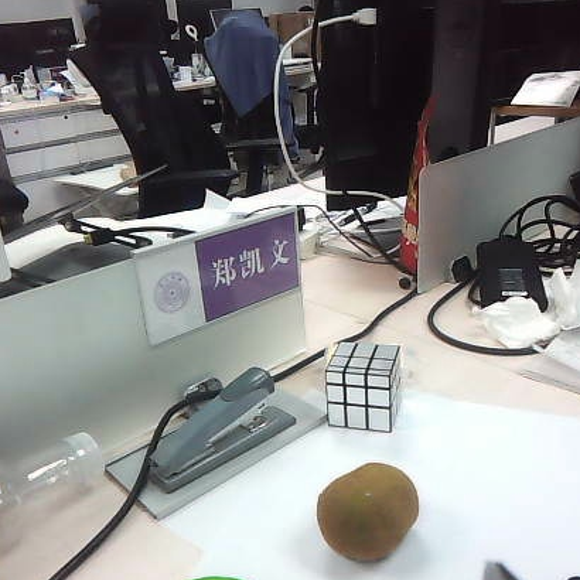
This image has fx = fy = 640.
Prompt: If I nudge the brown fuzzy kiwi horizontally to increase its separation from the gripper, does it move left or right?
Response: Right

Prompt: If a vertical line is drawn on the image halfway between the stapler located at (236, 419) and the brown fuzzy kiwi, is the brown fuzzy kiwi to its right or left?
Response: Right

Prompt: Sorting the stapler and the brown fuzzy kiwi by pixel row counted from the top, smallest first, which ends up first in the list: the stapler or the brown fuzzy kiwi?
Response: The stapler

Prompt: Suppose the picture is drawn on a screen starting at its bottom row. Which shows up first, the stapler or the brown fuzzy kiwi?
Response: The brown fuzzy kiwi

